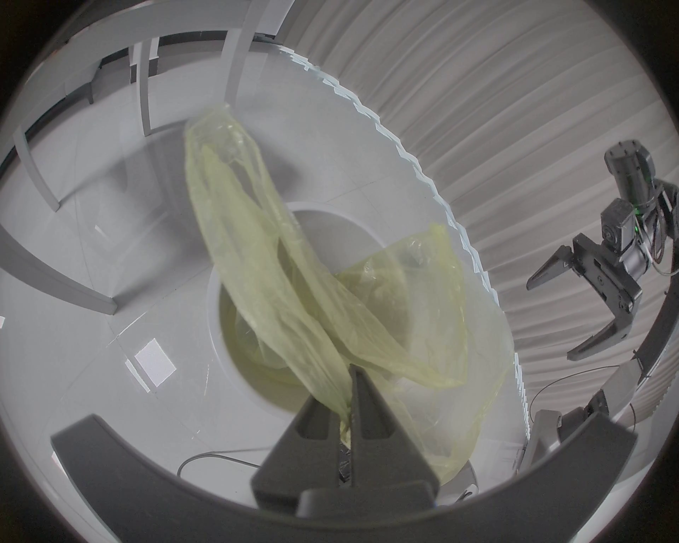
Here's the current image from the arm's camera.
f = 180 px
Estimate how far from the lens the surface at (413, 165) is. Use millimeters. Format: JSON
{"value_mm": 1060}
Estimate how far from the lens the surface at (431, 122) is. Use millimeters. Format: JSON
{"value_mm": 842}
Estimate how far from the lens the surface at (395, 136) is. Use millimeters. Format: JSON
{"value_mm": 1034}
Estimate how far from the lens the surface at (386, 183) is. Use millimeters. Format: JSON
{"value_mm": 775}
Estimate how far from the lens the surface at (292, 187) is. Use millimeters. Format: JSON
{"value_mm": 496}
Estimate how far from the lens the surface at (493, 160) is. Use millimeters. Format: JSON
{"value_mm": 736}
